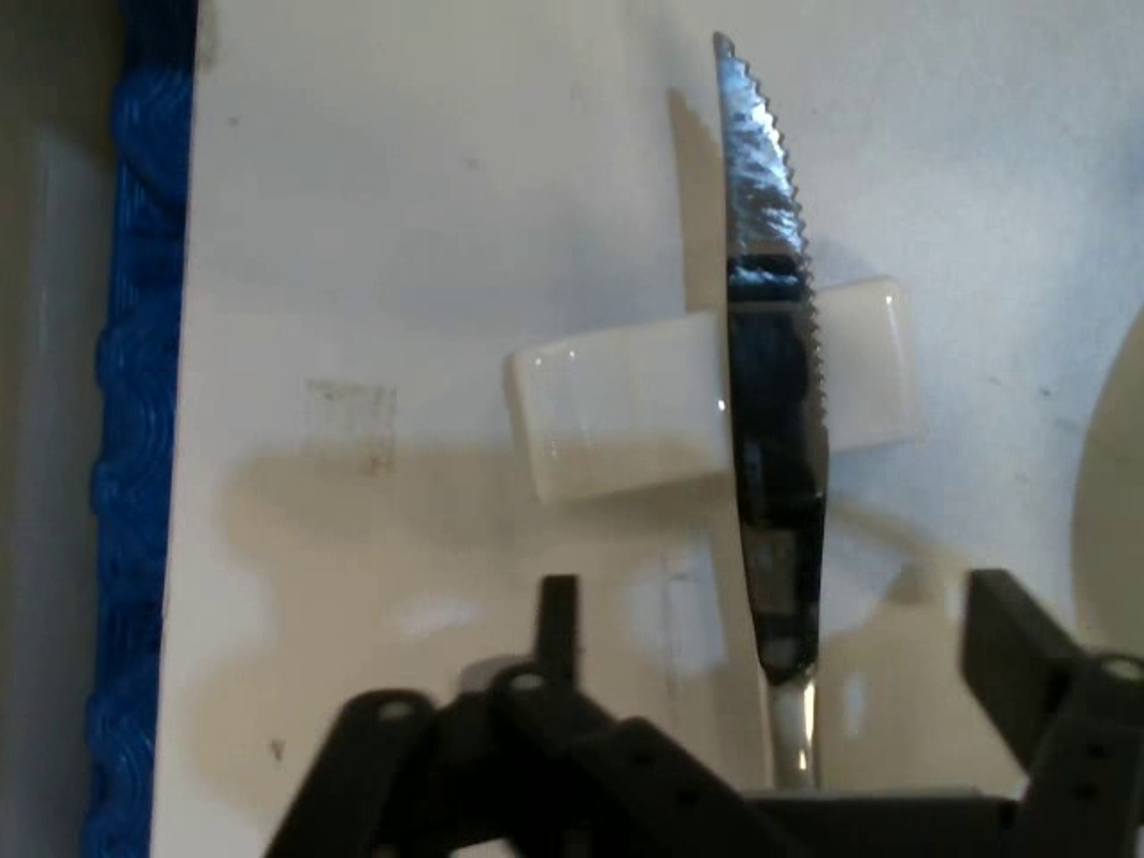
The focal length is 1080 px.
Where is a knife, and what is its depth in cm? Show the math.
Pixel: (773, 331)
Edges: (732, 413), (822, 406)
Span in the image = √((822 − 732)² + (413 − 406)²) = 90 px
Real span ≈ 1.6 cm
Depth = focal length × real span / span in the image = 1080 × 1.6 / 90 = 19.2 cm
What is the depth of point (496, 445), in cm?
22.2
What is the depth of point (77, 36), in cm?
45.3
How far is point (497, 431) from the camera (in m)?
0.222
